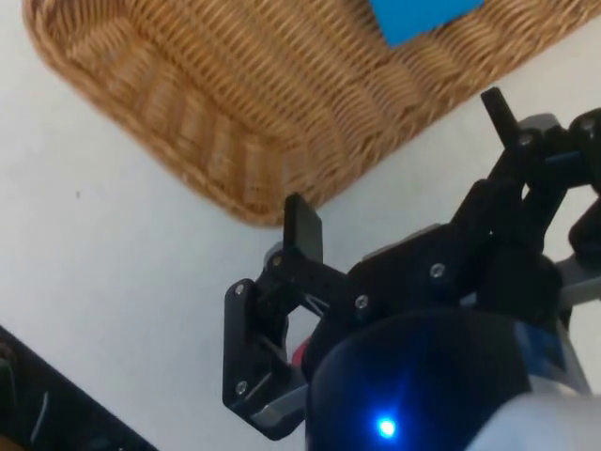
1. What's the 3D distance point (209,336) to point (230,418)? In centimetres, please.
11.2 centimetres
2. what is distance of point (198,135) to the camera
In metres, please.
0.351 metres
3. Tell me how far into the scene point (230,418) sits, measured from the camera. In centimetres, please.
57.0 centimetres
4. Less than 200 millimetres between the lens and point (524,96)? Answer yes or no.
no
